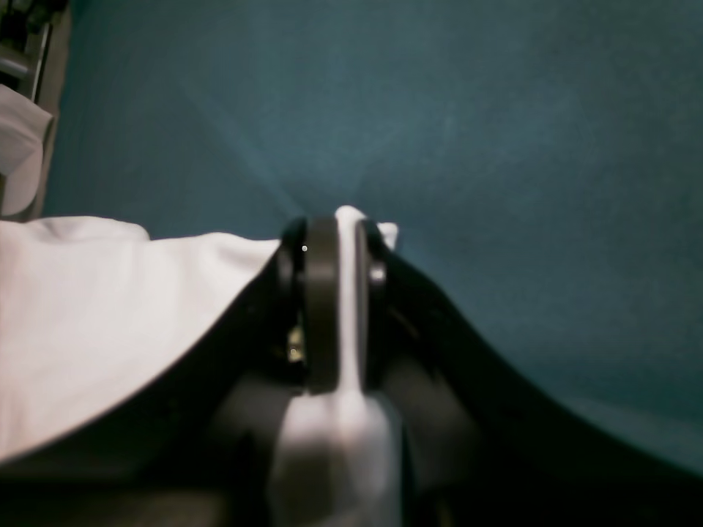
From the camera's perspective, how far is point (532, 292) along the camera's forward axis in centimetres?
10.1

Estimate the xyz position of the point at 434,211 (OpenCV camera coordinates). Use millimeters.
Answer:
(25, -16, 122)

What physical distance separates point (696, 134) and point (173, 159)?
0.245m

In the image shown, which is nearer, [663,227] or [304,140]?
[663,227]

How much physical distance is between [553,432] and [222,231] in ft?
0.574

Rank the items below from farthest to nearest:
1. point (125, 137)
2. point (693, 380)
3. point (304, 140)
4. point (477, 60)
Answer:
point (125, 137) > point (304, 140) > point (477, 60) > point (693, 380)

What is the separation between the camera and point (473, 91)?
11.9 centimetres

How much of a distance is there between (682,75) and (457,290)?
0.069m

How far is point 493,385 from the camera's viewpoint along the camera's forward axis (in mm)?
62

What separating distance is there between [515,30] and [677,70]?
0.139 feet

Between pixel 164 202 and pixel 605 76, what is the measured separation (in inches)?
9.06

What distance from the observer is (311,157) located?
0.162 metres

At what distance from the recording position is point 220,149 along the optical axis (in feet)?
0.687

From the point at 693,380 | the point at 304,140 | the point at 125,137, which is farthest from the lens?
the point at 125,137

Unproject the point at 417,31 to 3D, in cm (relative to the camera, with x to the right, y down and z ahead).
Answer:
(2.2, -7.8, 13.5)

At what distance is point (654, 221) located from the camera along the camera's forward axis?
0.286 feet

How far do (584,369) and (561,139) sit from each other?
0.184 feet

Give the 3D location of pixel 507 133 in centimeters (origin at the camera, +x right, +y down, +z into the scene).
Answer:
(4.3, -3.6, 11.1)

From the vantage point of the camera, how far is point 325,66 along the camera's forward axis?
0.538 ft

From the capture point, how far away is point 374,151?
0.141 metres

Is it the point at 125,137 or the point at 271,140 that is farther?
the point at 125,137

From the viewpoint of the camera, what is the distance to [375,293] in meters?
0.091

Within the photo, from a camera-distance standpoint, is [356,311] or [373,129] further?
[373,129]
